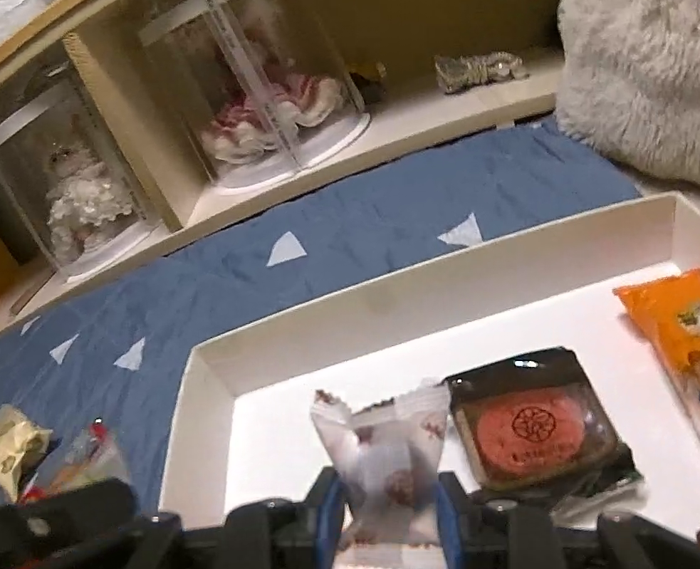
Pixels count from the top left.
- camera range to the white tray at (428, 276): 12 inches
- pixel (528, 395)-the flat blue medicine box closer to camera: Not in the image
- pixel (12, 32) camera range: 26 inches
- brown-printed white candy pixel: (385, 455)
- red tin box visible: False
